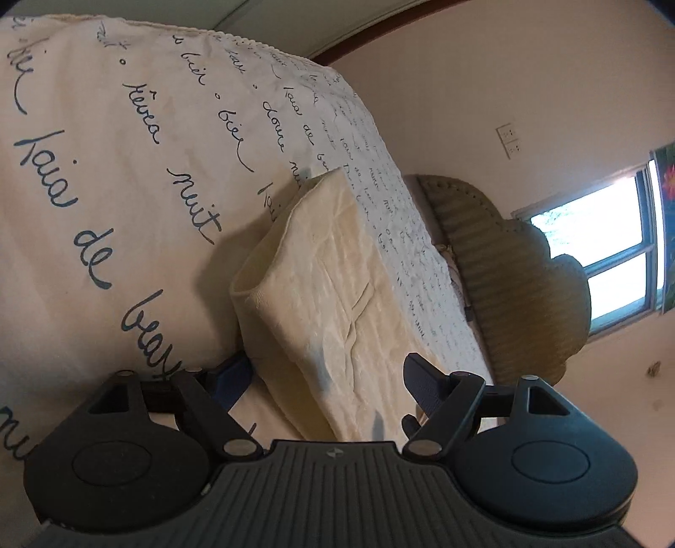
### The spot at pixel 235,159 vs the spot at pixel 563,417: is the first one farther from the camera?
Yes.

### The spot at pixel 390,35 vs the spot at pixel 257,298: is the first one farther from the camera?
Yes.

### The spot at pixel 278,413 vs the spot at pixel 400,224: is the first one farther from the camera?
No.

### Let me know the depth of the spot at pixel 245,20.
0.634 m.

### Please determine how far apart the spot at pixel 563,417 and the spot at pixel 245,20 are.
1.017 m.

